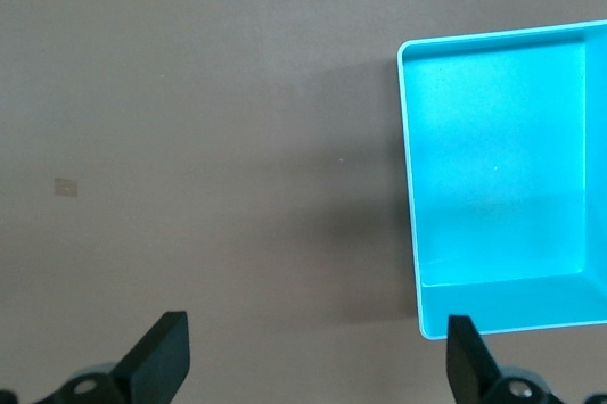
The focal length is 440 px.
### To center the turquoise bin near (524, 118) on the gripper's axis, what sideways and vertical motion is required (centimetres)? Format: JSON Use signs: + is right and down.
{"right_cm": 22.3, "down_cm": -7.3}

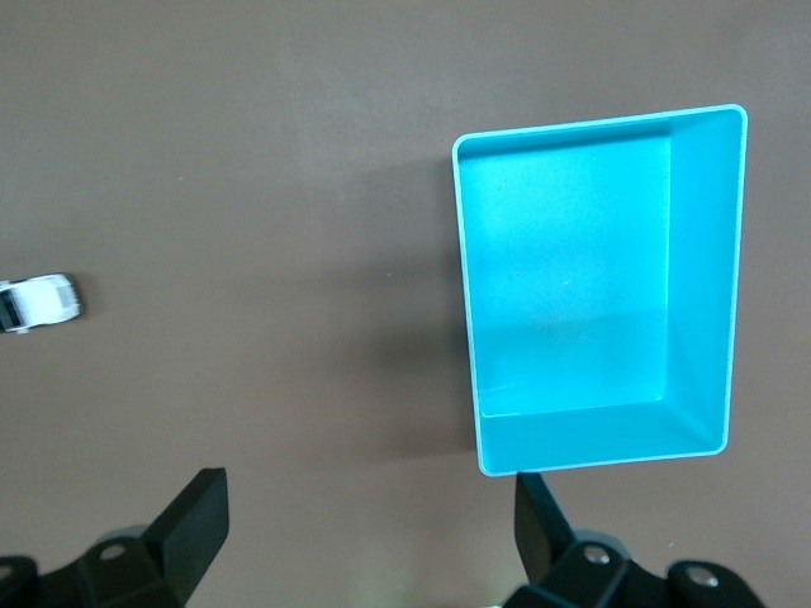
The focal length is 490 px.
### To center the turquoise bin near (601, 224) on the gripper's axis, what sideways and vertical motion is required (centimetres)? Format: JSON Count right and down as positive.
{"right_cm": 21.6, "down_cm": -10.4}

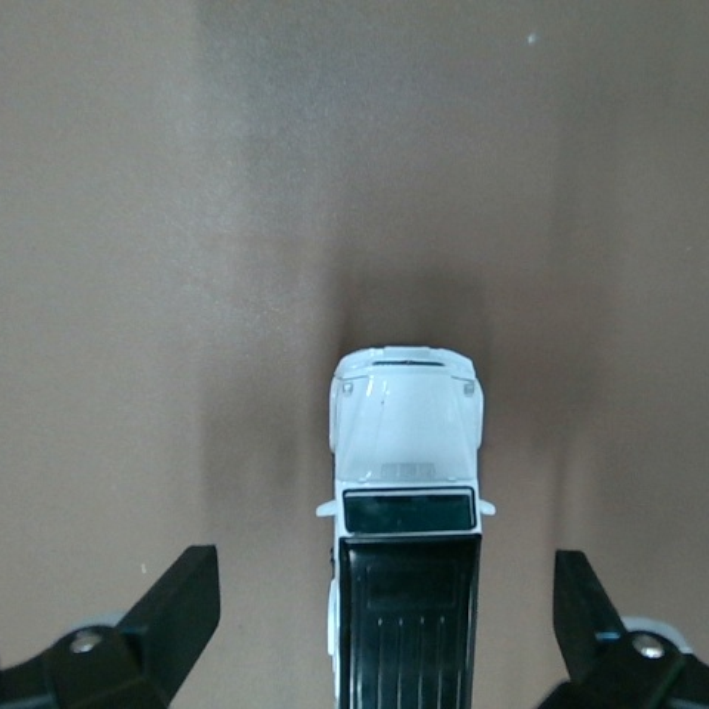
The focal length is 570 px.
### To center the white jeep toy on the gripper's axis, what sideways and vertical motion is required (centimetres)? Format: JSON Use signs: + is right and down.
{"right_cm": 0.4, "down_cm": -1.1}

